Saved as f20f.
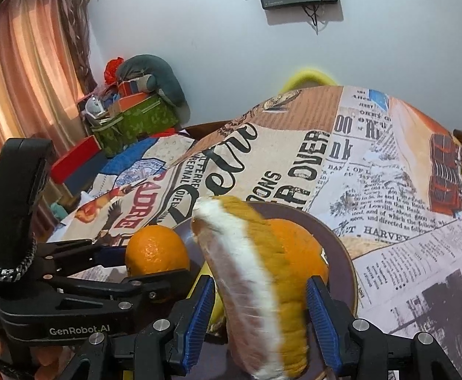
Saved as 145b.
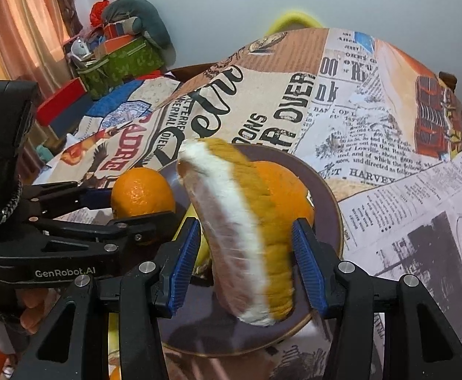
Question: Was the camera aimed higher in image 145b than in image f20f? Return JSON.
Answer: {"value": "no"}

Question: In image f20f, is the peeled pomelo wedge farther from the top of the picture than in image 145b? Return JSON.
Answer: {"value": "yes"}

